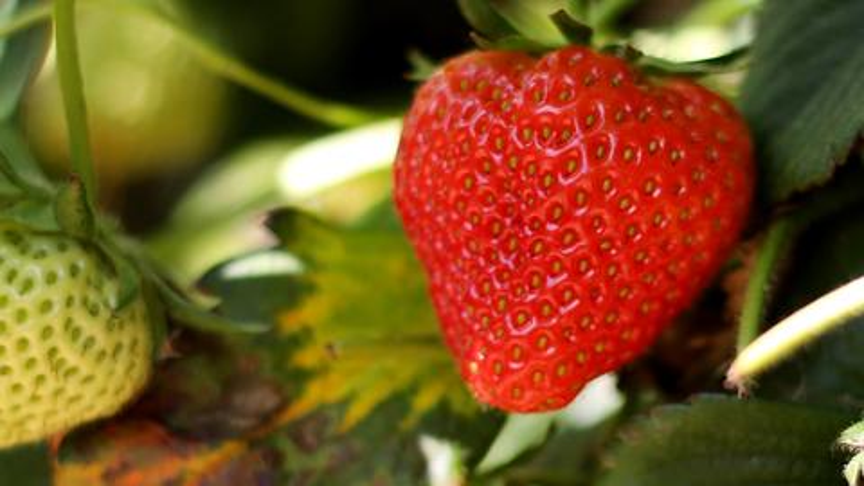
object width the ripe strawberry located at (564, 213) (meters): 0.034
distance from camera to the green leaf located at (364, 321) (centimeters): 24.7
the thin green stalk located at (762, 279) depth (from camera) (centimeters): 22.4
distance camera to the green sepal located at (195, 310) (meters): 0.227
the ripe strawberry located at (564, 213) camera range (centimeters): 21.7
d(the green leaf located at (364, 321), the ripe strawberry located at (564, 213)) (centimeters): 3.7
